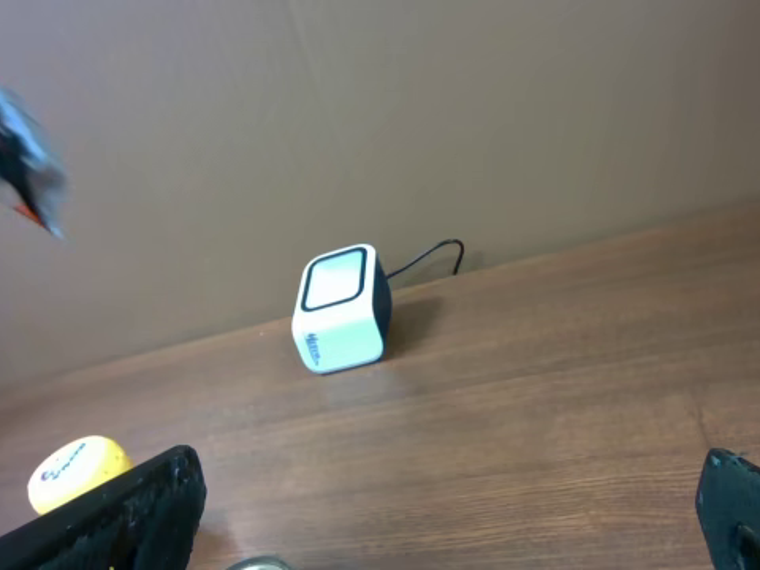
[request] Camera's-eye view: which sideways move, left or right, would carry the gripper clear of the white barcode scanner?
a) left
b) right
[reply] b
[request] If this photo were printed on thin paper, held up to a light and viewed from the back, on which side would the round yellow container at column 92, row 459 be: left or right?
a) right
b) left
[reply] a
